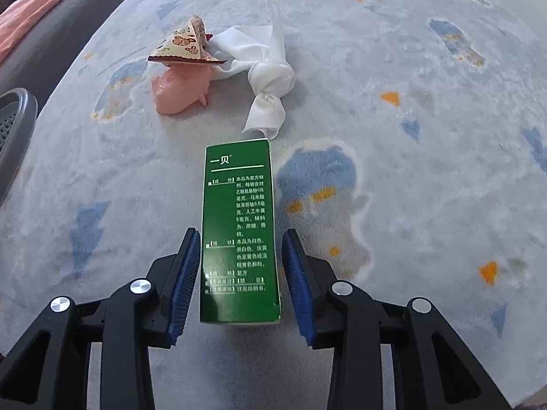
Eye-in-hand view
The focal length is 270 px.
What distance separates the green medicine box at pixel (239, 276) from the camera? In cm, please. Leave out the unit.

9.5

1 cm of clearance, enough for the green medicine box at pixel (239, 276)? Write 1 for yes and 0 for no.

0

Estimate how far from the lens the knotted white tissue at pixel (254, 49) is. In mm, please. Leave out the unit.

185

